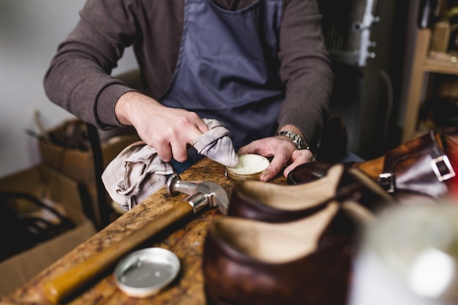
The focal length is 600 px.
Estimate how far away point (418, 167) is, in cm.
77.0
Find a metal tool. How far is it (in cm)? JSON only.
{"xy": [199, 193], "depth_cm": 82.2}
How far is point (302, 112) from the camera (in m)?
1.124
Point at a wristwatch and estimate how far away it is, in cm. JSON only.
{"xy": [295, 139], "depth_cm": 103.5}
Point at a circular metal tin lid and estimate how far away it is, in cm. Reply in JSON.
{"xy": [146, 271], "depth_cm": 70.6}
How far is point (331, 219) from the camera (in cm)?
64.3
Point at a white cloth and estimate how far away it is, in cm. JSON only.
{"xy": [154, 171], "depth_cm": 91.7}
